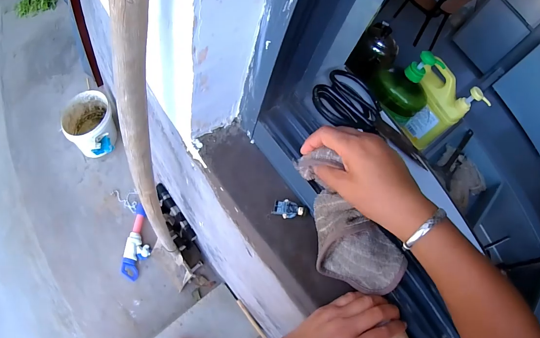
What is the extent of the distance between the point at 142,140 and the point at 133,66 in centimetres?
12.8

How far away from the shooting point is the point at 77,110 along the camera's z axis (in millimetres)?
1346

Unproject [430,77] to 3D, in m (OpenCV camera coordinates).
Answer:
(0.337, -0.208, 0.563)

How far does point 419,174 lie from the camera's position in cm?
41.4

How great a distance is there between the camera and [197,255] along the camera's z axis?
131.0 centimetres

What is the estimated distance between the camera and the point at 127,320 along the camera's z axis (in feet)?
3.63

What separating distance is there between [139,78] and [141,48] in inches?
1.53

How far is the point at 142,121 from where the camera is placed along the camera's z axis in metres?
0.33

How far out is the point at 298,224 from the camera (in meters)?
0.37

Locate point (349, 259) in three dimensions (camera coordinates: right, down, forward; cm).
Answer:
(9.0, 10.2, 32.5)

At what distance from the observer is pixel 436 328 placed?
310 mm

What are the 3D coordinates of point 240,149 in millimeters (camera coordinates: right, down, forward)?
(-40, -27, 411)

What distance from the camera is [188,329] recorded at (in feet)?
3.37

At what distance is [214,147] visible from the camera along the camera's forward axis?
1.316 ft

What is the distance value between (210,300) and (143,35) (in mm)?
1095

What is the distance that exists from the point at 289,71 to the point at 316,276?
0.25 metres
